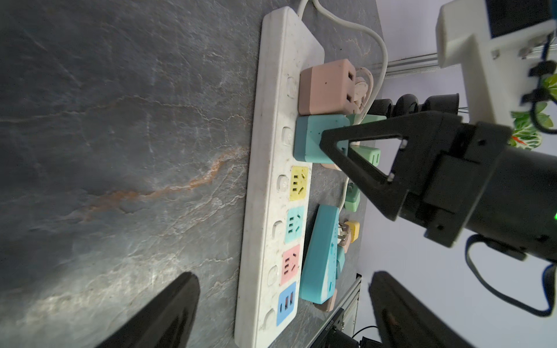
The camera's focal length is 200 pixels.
Which way does the teal socket block near (318,282) need to move relative to the camera to reach the white power strip near (291,51), farther or closer?
A: closer B: farther
Answer: A: closer
If the goal is to close the gap to the white power strip near (291,51), should the gripper travel up or down in the image?
A: down B: up
Answer: B: up
Looking at this shot, are the fingertips on the left side of the teal socket block near (318,282)?
A: Yes B: No
Answer: A: Yes
To put the teal socket block near (318,282) at the white power strip near (291,51), which way in the frame must it move? Select up or down.
A: up B: down
Answer: A: up
